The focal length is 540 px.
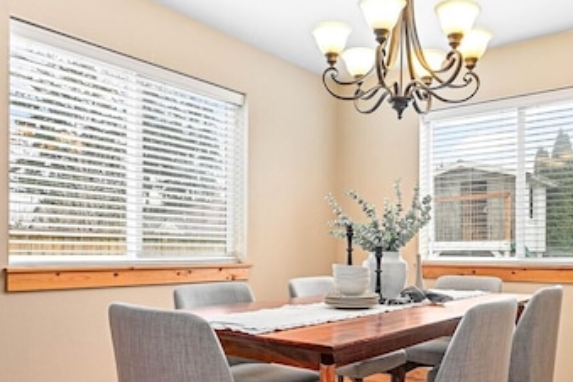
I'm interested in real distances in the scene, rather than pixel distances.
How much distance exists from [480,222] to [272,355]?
2750mm

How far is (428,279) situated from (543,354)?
6.34ft

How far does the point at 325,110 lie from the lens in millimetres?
4648

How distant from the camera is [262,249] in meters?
3.99

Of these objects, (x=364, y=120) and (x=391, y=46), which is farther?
(x=364, y=120)

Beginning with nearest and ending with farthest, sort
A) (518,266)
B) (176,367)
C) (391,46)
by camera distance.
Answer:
1. (176,367)
2. (391,46)
3. (518,266)

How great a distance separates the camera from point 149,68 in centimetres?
341

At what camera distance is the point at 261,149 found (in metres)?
4.04

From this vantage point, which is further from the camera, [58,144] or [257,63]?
[257,63]

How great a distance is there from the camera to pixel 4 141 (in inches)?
108

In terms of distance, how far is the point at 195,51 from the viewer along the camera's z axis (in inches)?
144

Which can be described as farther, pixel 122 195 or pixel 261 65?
pixel 261 65

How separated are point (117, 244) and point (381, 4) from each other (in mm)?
1996

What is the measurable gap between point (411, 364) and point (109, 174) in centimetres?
199

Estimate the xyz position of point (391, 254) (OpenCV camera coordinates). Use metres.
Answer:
(0.49, 0.30, 2.47)

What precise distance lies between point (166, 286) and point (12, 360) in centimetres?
92

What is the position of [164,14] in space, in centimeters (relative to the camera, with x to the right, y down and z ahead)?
(-71, -104, 350)

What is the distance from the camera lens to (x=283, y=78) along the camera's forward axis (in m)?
4.27

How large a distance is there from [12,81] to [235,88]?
1.44 meters

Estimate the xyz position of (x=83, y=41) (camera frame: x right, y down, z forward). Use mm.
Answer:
(-1052, -771, 3104)

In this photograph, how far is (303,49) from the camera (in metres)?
4.09

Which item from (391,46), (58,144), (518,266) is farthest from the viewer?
(518,266)

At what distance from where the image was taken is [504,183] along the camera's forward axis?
12.4 ft
